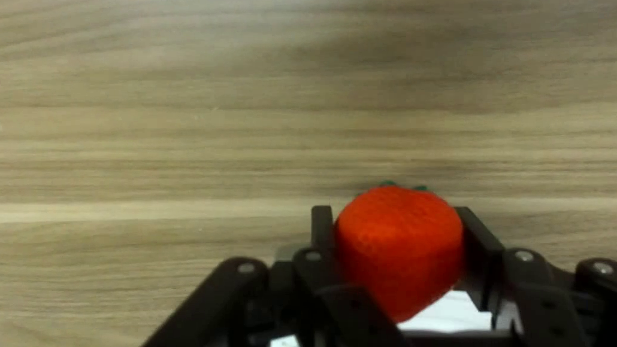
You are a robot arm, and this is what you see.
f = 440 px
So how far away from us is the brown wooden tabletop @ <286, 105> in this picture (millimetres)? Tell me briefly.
192mm.
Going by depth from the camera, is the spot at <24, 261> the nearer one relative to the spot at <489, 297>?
no
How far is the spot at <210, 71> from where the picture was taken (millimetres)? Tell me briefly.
190mm or so.
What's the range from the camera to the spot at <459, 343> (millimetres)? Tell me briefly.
I'd say 93mm.
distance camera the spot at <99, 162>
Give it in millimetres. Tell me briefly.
I'd estimate 219mm.
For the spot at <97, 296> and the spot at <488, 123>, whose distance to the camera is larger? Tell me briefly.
I'd go with the spot at <97, 296>.
